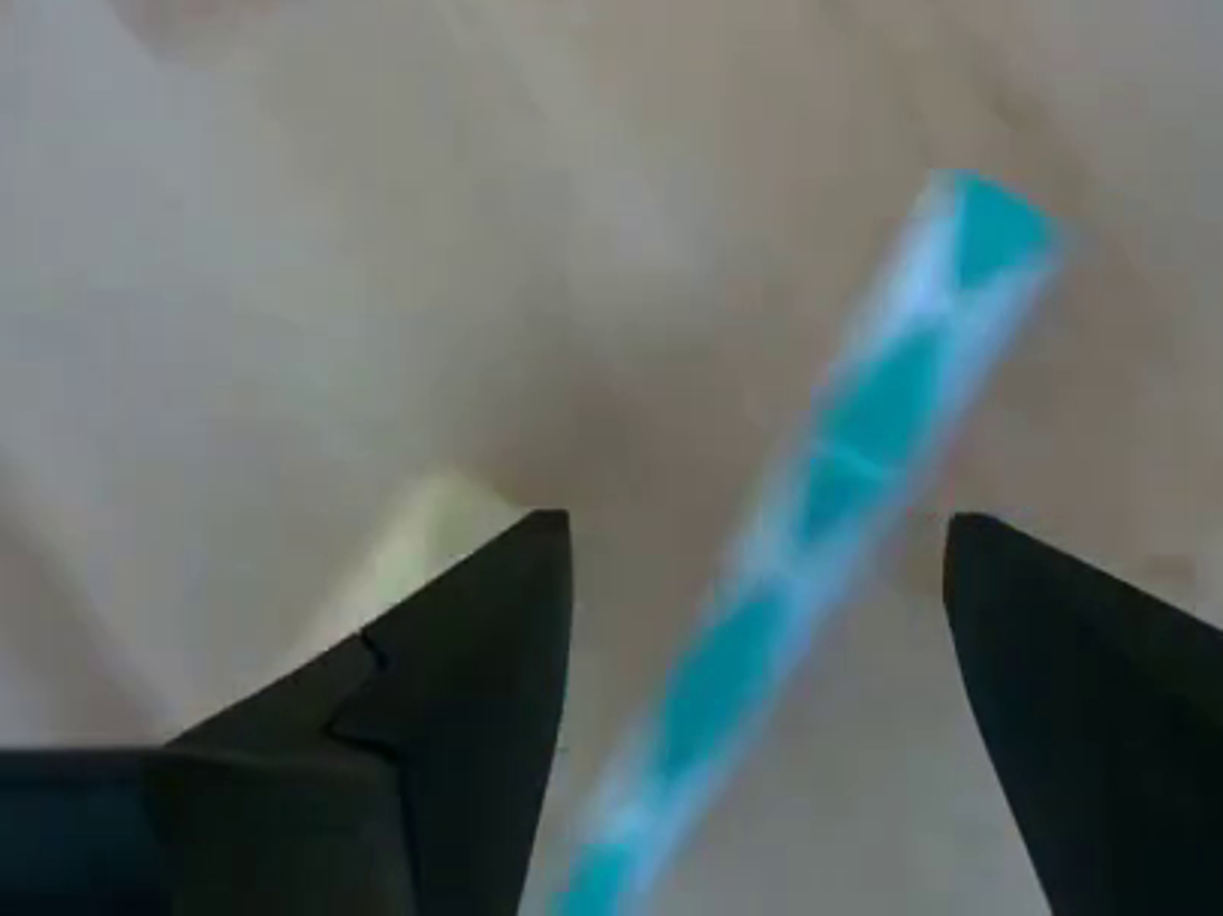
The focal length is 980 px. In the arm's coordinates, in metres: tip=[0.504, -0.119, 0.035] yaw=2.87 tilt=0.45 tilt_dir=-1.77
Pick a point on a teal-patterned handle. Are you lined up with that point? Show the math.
Teal-patterned handle: pixel (832, 510)
Where the gripper would land: (760, 546)
Error right in the picture ≈ 0.009 m
Error up in the picture ≈ 0.005 m
Picture right, in the arm's axes = (cos(yaw), sin(yaw)) = (cos(2.87), sin(2.87)) = (-0.963, 0.268)
Picture up, in the arm's axes = (-sin(yaw), cos(yaw)) = (-0.268, -0.963)
Move = error right * picture right + error up * picture up = 0.009 * (-0.963, 0.268) + 0.005 * (-0.268, -0.963) = (-0.010, -0.002) m
Goal = tip + move = (0.504, -0.119) + (-0.010, -0.002) = (0.494, -0.121) m
Distance to move = sqrt((-0.010)^2 + (-0.002)^2) = 0.010 m
Lined up (within 0.02 m)? 0.010 < 0.02, so yes
